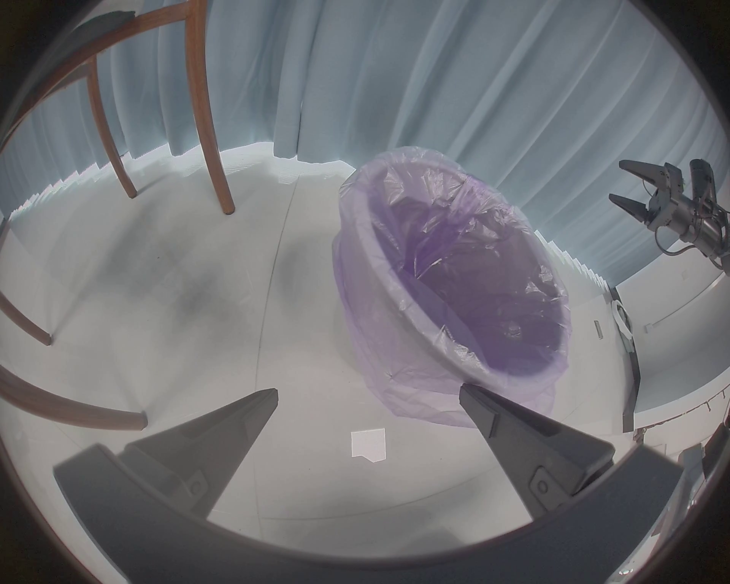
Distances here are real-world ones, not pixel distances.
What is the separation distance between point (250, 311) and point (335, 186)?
39.2cm

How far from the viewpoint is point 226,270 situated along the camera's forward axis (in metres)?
0.307

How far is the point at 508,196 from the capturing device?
597 mm

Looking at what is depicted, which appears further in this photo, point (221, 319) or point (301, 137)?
point (301, 137)

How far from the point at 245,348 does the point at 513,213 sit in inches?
15.69

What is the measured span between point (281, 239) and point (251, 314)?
0.162 metres

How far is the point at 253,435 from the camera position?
0.069 metres

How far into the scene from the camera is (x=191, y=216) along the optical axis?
1.076ft

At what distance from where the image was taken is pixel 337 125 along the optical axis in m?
0.404

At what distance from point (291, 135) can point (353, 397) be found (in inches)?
22.82

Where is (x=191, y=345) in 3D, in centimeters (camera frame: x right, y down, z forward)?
(-26.8, 8.2, 23.8)

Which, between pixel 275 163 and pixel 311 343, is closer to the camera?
pixel 311 343

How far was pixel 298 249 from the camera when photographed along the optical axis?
1.211 ft

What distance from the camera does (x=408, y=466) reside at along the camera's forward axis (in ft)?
0.806

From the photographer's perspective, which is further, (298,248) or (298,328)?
(298,248)

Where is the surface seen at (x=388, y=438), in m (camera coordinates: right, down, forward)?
(0.036, 0.227, 0.262)

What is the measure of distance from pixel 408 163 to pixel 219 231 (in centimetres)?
37.9

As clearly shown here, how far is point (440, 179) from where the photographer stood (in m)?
0.181

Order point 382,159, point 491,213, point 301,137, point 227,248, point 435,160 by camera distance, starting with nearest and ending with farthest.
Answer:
1. point 382,159
2. point 435,160
3. point 491,213
4. point 227,248
5. point 301,137

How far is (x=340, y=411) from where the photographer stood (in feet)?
0.869

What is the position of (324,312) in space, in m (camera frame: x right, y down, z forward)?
(-0.068, 0.034, 0.329)

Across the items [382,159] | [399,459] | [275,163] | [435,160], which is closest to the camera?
[382,159]

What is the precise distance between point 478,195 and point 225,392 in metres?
0.418
